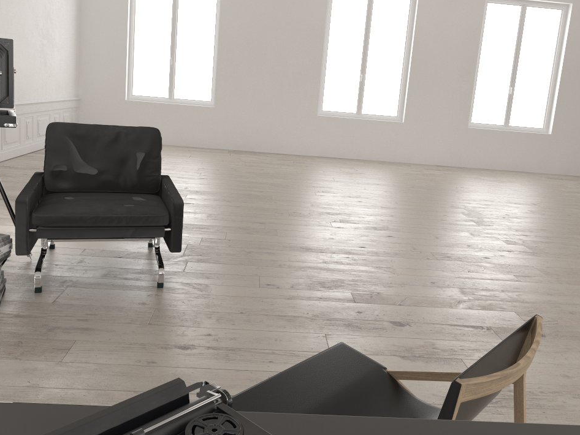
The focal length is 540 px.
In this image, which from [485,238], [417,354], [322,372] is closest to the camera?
[322,372]

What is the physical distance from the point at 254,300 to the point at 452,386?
93.8 inches

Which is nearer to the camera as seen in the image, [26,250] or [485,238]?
[26,250]

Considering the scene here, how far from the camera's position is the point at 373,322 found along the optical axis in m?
3.31

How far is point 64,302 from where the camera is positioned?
10.6 ft

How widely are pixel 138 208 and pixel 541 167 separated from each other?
10116 millimetres

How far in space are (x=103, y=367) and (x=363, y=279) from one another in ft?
6.74

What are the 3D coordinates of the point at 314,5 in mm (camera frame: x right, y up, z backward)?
(483, 4114, -10275)

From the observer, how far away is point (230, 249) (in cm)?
447

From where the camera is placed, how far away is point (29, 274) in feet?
11.8

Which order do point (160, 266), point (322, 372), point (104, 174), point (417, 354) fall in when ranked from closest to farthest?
point (322, 372), point (417, 354), point (160, 266), point (104, 174)

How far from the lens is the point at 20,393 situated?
2.33 meters

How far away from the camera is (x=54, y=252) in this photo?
13.3 feet

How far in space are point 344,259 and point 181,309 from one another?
164cm

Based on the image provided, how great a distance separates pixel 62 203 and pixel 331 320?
1.81m

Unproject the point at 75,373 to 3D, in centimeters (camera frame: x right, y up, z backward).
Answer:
(-97, -70, -251)

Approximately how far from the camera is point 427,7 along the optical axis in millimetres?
10405

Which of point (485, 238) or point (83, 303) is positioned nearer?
point (83, 303)

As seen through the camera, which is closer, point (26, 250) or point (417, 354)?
point (417, 354)

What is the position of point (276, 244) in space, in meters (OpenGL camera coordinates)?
(-0.11, -0.23, -4.71)

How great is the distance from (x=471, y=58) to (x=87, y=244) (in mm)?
8949

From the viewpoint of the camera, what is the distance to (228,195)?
652 centimetres

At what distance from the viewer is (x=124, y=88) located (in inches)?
412
